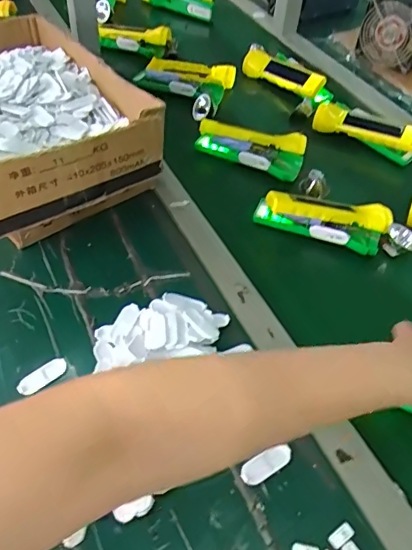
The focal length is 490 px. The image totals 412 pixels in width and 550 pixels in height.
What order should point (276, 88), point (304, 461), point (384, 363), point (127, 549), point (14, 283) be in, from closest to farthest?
point (384, 363)
point (127, 549)
point (304, 461)
point (14, 283)
point (276, 88)

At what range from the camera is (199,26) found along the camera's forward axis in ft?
4.264

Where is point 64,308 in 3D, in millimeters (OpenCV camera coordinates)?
(-163, 39, 560)

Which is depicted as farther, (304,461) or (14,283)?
(14,283)

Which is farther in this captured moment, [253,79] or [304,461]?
[253,79]

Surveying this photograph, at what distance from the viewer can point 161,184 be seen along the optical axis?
0.711 m

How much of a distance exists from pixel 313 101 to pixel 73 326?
0.627 m

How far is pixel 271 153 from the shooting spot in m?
0.764

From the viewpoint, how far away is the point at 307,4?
4.010ft

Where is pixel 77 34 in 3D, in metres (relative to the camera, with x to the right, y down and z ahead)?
(-0.279, -0.521, 1.025)

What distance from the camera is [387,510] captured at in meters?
0.452

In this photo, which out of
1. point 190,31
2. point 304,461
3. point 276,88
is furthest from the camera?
point 190,31

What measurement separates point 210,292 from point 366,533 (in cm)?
30.1

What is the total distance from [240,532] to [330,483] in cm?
9.3

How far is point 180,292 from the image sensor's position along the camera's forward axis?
59.3 cm

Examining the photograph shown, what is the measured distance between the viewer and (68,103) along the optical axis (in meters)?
0.662

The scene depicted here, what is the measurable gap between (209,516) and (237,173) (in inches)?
20.40

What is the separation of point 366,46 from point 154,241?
0.734m

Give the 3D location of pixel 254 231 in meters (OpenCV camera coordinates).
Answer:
(0.069, -0.064, 0.703)

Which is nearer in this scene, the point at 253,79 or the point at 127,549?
the point at 127,549

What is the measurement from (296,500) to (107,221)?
402 millimetres

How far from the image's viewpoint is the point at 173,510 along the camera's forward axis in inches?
16.91

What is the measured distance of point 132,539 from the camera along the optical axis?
1.363ft
